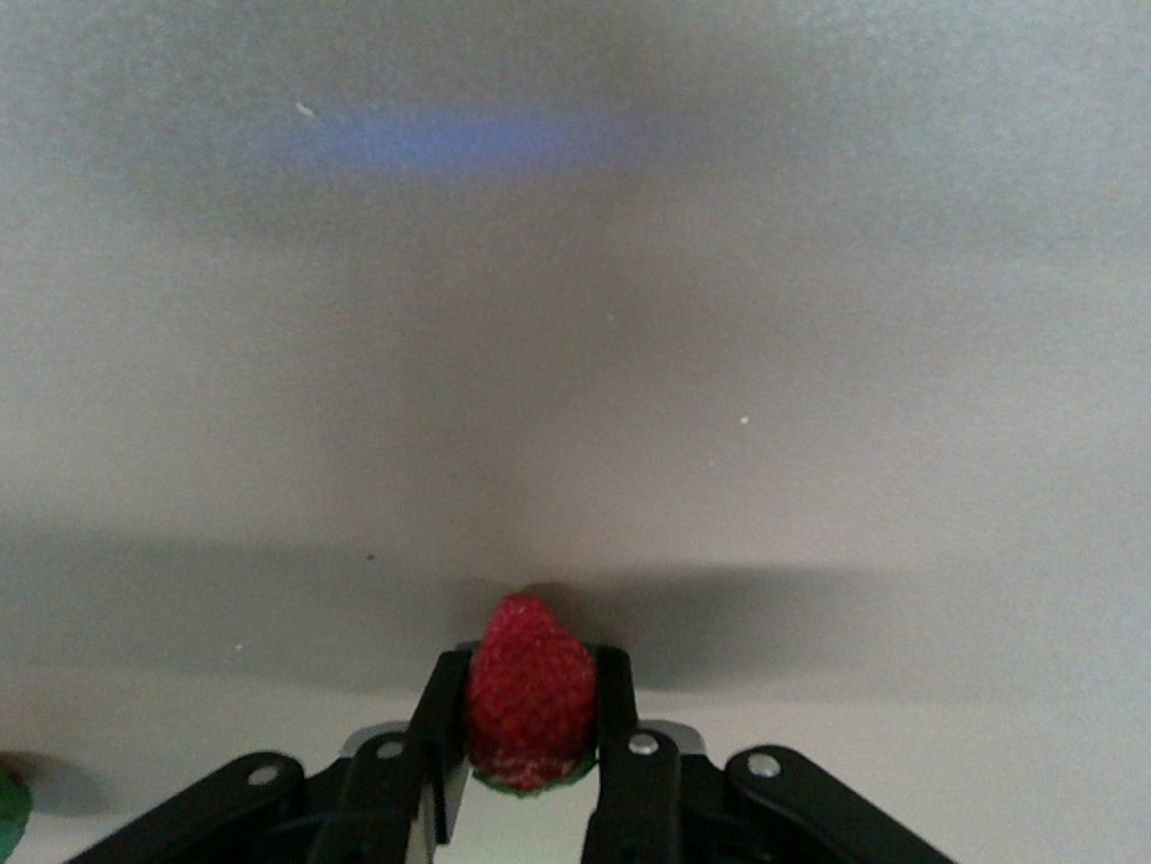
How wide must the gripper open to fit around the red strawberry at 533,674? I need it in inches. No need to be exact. 1 in
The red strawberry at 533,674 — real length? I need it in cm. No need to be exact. 4 cm
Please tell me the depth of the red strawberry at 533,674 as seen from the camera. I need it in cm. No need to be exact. 14 cm
